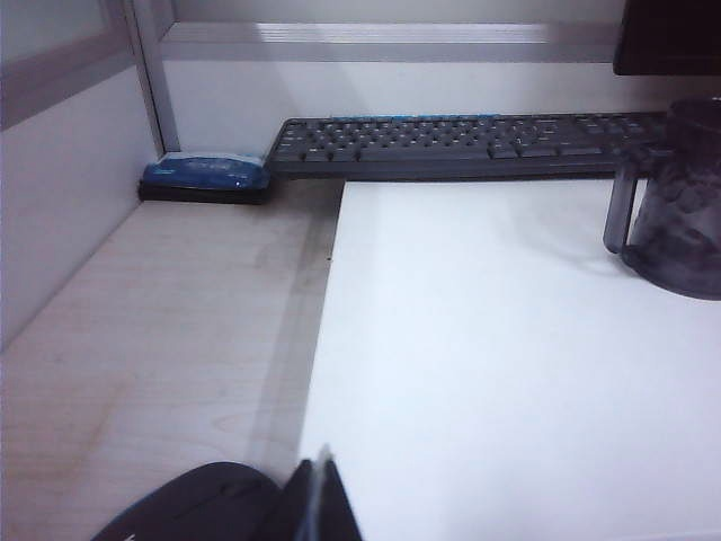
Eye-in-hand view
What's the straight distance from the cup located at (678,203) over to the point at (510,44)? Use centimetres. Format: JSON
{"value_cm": 30.3}
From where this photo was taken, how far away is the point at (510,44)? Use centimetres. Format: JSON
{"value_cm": 52.0}
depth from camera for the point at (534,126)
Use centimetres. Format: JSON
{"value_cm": 49.9}
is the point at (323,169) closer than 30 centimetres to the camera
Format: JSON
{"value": false}
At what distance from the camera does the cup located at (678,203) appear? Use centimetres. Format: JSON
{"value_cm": 28.7}
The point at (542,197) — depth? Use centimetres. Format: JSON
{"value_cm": 42.1}
